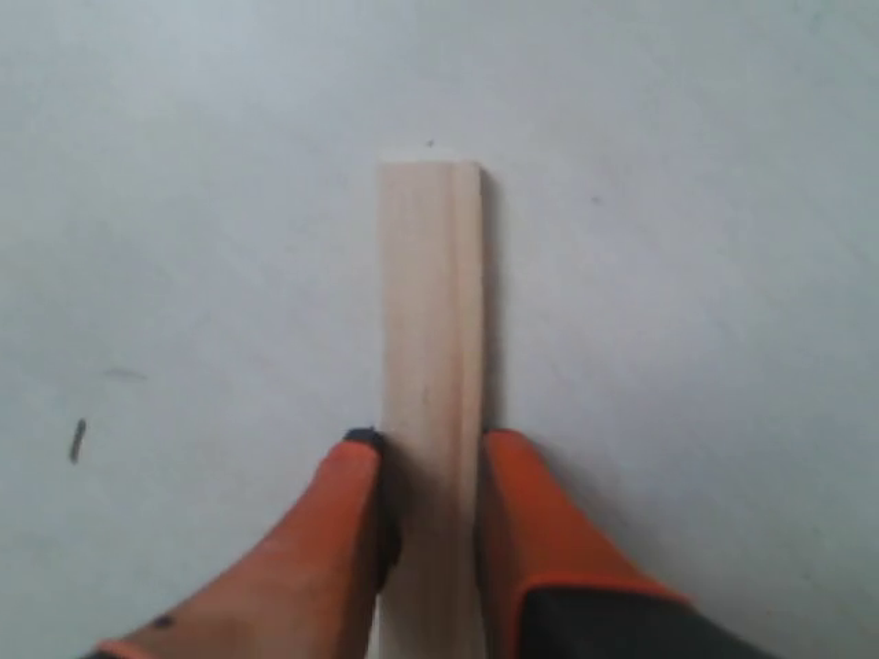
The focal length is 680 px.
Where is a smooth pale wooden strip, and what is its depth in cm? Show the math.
Position in the image: (429, 199)
Opposite edges: (383, 410), (481, 410)
Span in pixels = 481 − 383 = 98 px
Real span ≈ 1.7 cm
Depth = focal length × real span ÷ span in pixels = 680 × 1.7 ÷ 98 = 11.8 cm
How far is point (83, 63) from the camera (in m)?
0.115
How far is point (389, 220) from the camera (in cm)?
11.3
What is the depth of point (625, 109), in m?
0.110
